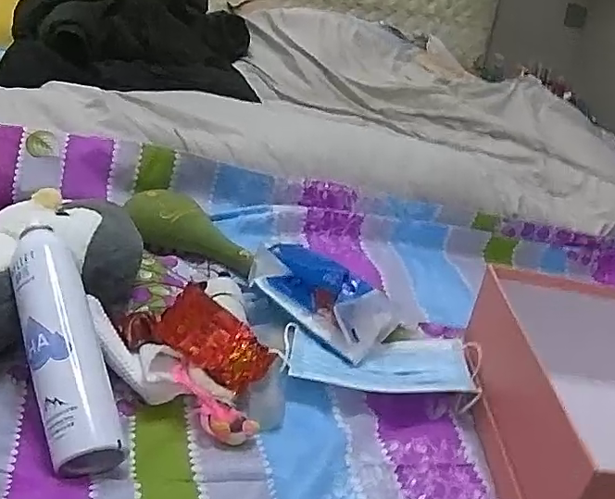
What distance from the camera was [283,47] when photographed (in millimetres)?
1358

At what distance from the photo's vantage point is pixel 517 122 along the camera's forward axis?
1.46 m

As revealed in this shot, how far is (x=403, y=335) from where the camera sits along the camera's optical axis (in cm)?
73.5

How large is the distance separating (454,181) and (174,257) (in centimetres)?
44.4

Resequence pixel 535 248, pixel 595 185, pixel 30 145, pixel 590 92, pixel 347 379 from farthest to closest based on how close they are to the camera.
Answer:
pixel 590 92
pixel 595 185
pixel 535 248
pixel 30 145
pixel 347 379

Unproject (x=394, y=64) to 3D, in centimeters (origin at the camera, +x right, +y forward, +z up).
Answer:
(18.6, 143.9, 39.6)

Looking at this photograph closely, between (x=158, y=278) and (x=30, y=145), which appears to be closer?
(x=158, y=278)

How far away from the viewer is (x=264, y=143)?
97.0cm

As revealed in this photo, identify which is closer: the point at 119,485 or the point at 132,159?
the point at 119,485

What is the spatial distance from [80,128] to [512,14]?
74.34 inches

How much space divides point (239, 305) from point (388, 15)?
5.853ft

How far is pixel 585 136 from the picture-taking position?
4.794 ft

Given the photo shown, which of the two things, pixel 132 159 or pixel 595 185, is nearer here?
pixel 132 159

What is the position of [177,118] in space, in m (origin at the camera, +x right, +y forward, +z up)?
(-0.195, 1.044, 0.205)

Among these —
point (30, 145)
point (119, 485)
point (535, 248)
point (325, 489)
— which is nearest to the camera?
point (119, 485)

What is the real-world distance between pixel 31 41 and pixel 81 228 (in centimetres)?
75.6

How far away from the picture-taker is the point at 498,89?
154.4 centimetres

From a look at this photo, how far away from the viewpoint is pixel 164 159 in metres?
0.91

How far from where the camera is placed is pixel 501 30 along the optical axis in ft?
7.69

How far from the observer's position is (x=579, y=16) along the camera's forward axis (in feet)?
7.82

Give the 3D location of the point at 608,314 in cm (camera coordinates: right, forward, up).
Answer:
(33.5, 72.0, -6.2)

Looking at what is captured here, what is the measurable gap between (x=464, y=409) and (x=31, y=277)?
416 millimetres

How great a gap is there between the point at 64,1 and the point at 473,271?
0.96 metres
